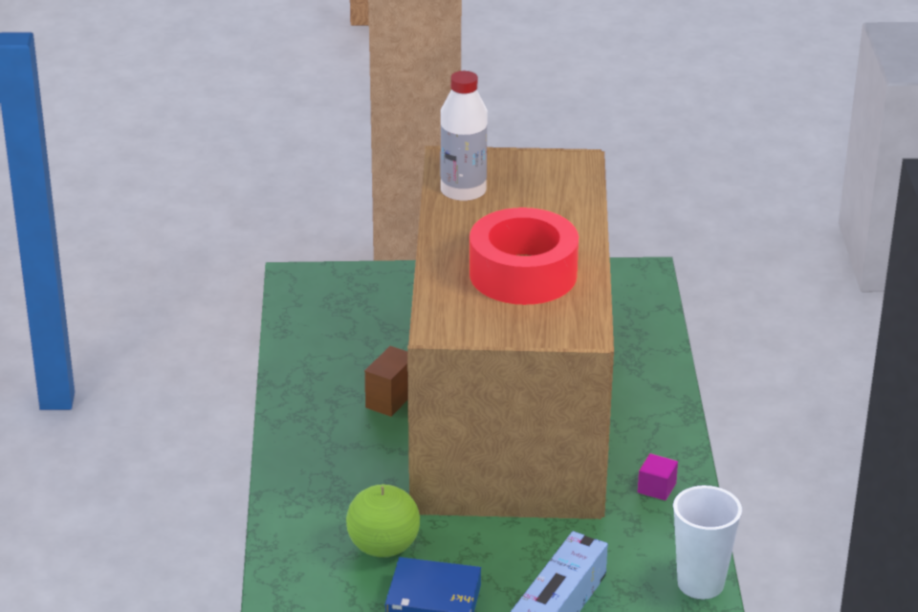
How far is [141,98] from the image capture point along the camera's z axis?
4912 millimetres

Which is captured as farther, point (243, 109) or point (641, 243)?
point (243, 109)

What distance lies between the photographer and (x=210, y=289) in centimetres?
429.8

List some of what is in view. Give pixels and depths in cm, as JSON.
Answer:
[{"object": "cup", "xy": [705, 538], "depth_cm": 222.4}]

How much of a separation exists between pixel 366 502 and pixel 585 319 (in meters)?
0.296

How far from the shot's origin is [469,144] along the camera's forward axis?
2.460 meters

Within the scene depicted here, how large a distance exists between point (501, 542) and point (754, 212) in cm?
229.9

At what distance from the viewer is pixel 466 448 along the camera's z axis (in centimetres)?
233.5

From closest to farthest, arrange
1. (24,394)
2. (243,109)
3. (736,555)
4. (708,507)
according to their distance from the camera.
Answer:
(708,507) → (736,555) → (24,394) → (243,109)

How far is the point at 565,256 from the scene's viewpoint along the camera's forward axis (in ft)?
7.607

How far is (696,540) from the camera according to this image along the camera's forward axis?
2229mm

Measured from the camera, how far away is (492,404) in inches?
90.61

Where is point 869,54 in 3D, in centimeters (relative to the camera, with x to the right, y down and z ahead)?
(77.3, -47.3, 418.3)

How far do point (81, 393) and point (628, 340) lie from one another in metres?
1.630

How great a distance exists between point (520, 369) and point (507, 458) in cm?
11.7

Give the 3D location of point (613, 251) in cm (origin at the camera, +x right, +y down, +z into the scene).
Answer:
(30.7, -10.7, 441.4)

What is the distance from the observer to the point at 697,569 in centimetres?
225.4

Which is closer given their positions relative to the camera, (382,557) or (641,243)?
(382,557)
